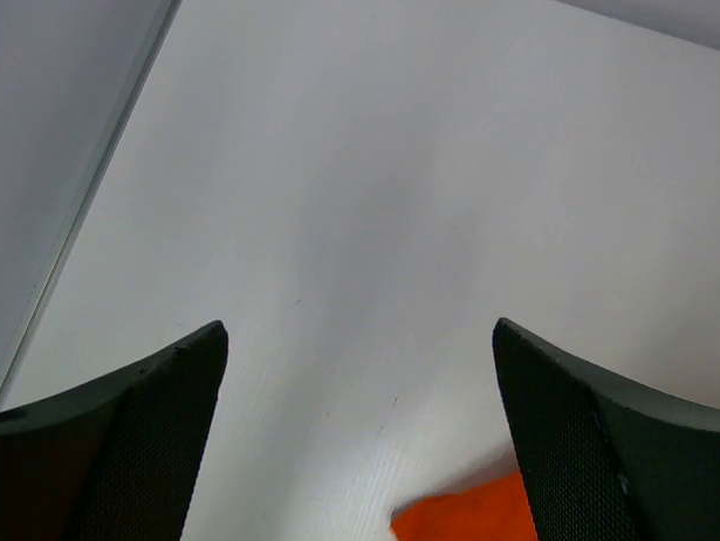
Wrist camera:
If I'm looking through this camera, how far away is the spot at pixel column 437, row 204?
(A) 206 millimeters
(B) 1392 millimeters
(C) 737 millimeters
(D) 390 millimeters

(D) 390 millimeters

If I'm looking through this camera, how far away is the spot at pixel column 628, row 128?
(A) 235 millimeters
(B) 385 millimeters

(B) 385 millimeters

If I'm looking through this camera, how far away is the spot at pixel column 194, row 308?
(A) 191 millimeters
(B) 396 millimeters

(B) 396 millimeters

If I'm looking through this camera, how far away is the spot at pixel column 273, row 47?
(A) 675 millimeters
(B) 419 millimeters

(B) 419 millimeters

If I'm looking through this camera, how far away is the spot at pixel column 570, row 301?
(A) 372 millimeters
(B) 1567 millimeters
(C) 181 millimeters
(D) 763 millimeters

(A) 372 millimeters

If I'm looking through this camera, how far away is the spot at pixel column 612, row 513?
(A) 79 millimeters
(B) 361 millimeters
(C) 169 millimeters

(A) 79 millimeters

